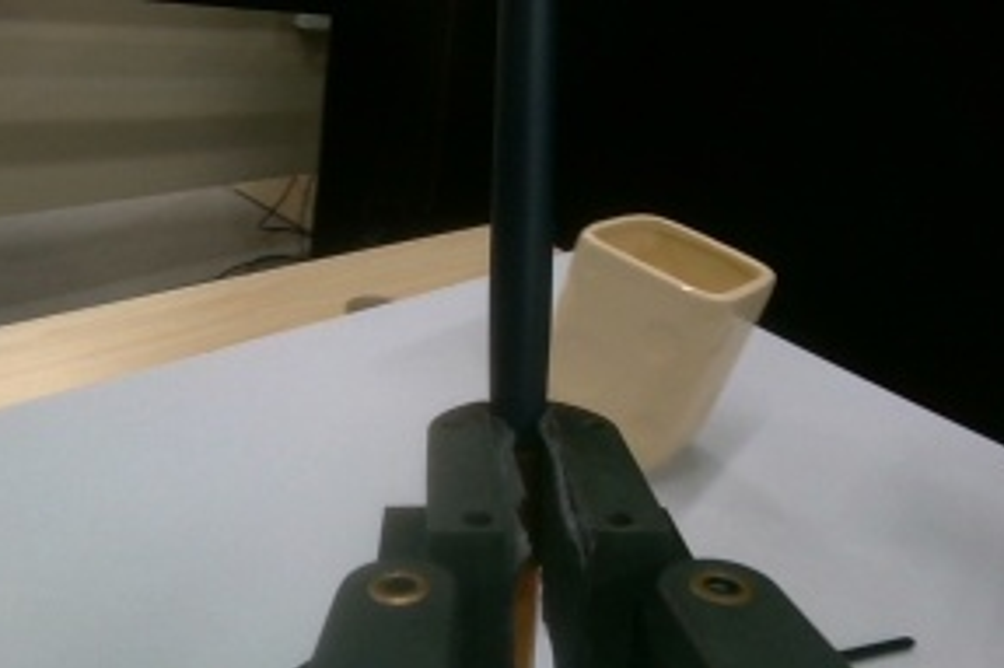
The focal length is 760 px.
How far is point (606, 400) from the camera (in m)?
0.379
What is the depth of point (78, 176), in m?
1.433
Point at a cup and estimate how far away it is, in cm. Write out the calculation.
Position in the image: (662, 299)
Endpoints: (565, 297), (725, 377)
Apparent span = √((725 − 565)² + (377 − 297)²) = 179 px
Real span ≈ 8.9 cm
Depth = focal length × real span ÷ apparent span = 760 × 8.9 ÷ 179 = 37.8 cm
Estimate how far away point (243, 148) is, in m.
1.680
